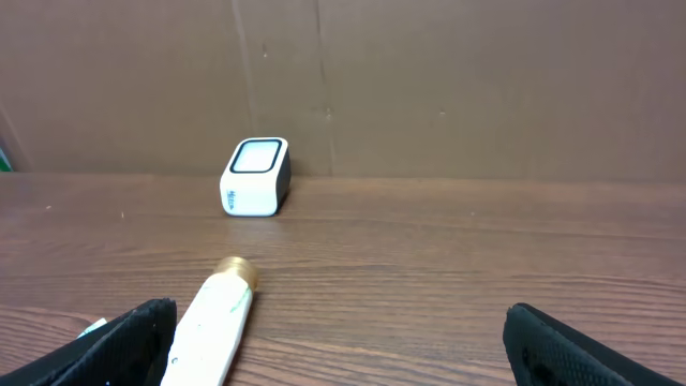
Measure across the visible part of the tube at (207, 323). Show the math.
Actual size ~ 5.5 cm
Opposite edges: (184, 316), (242, 334)
Apparent size = sqrt((242 - 184)**2 + (334 - 316)**2) = 61 px
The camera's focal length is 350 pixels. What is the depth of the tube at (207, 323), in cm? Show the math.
Depth = focal length * actual size / apparent size = 350 * 5.5 / 61 = 31.6 cm
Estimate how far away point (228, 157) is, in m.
0.708
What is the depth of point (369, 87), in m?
0.586
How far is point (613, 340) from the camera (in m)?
0.295
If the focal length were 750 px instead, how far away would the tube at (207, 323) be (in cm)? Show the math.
Depth = focal length * actual size / apparent size = 750 * 5.5 / 61 = 67.6 cm
